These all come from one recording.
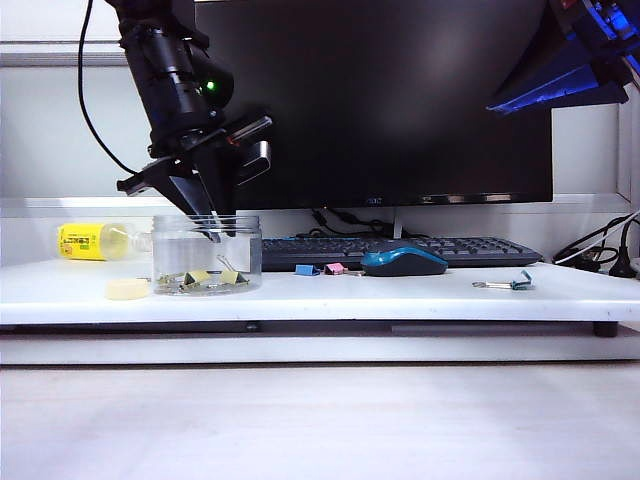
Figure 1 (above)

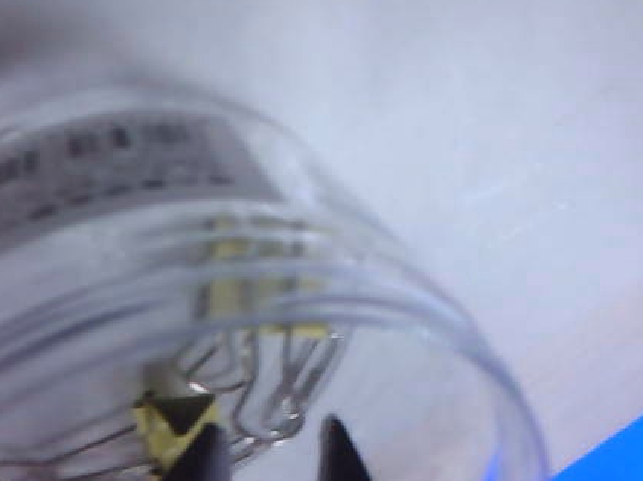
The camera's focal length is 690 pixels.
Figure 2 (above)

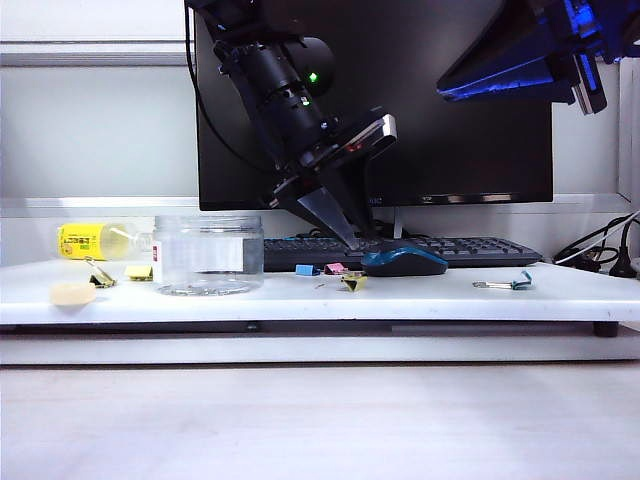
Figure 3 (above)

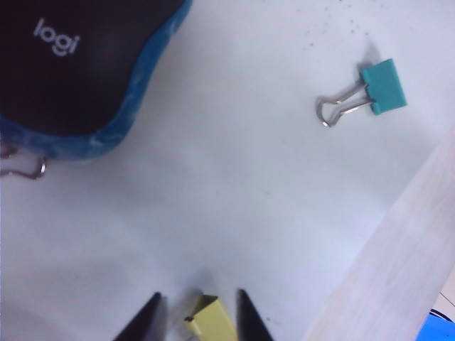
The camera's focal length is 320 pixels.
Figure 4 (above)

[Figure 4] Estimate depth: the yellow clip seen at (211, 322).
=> 13.7 cm.
